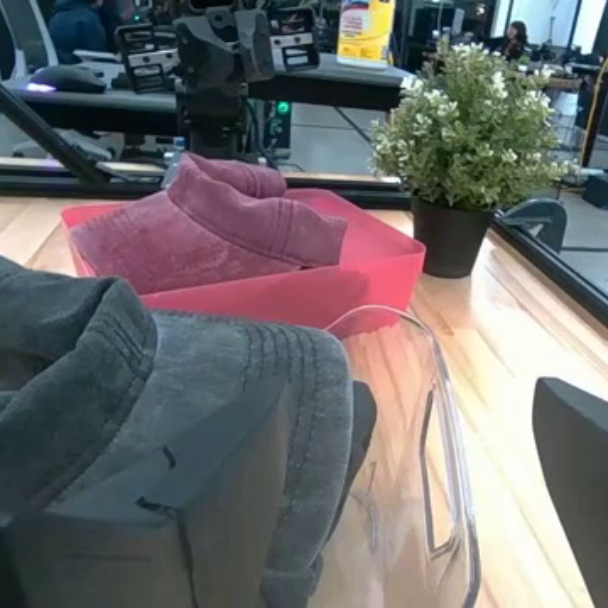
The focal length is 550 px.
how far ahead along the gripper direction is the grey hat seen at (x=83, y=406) Along where the gripper points, the separation between its tips and the grey hat seen at (x=83, y=406) is 5.5 cm.
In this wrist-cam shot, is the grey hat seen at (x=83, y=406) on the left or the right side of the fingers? With respect to the fingers, the grey hat seen at (x=83, y=406) is located on the left.
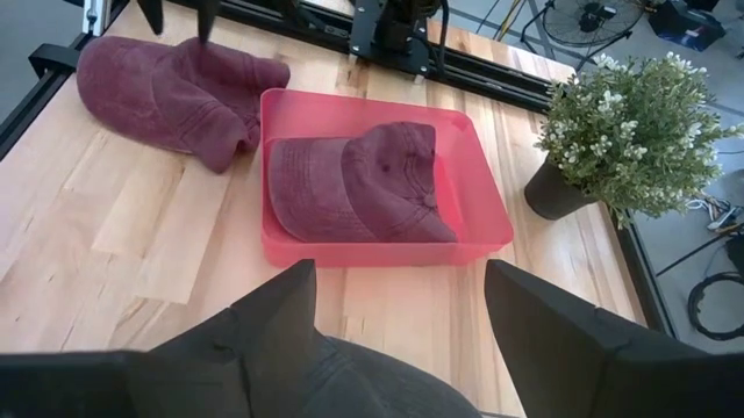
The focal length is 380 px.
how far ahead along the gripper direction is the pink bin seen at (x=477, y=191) Along where the gripper points, the separation between its tips and the pink bin seen at (x=477, y=191) is 32.2 cm.
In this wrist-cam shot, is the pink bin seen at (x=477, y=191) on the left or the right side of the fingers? With respect to the fingers, the pink bin seen at (x=477, y=191) is located on the right.
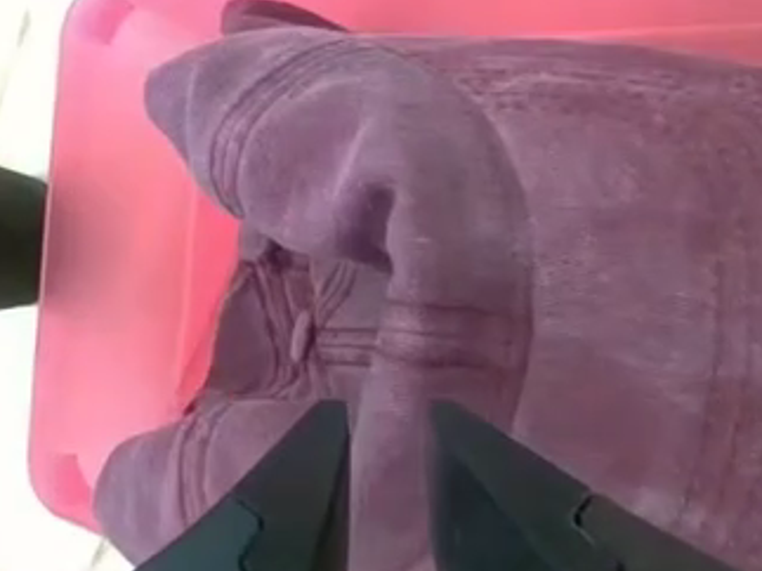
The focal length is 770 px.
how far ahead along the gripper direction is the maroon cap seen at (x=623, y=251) Along where the gripper points, the separation between its tips and the maroon cap seen at (x=623, y=251) is 4.7 cm.
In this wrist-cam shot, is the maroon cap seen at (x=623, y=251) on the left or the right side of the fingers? With respect to the fingers, the maroon cap seen at (x=623, y=251) is located on the right.
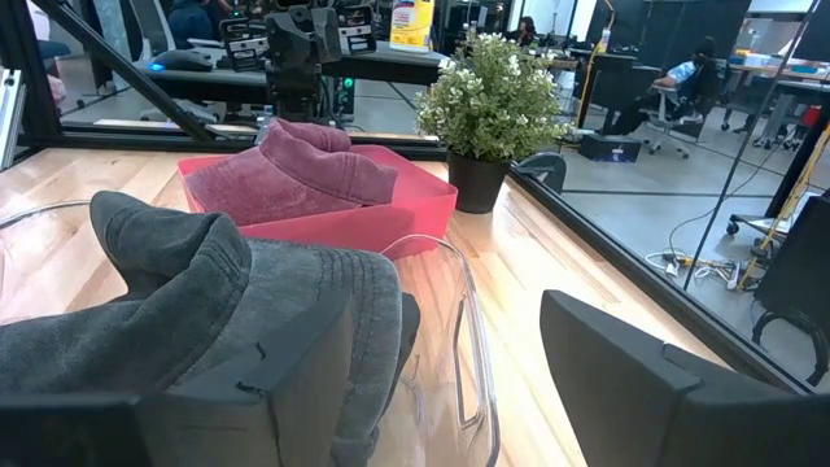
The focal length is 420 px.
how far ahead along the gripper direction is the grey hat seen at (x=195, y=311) Along where the gripper points, the separation between its tips and the grey hat seen at (x=195, y=311) is 5.5 cm.
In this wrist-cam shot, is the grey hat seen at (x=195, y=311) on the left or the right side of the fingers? With respect to the fingers, the grey hat seen at (x=195, y=311) is located on the left.
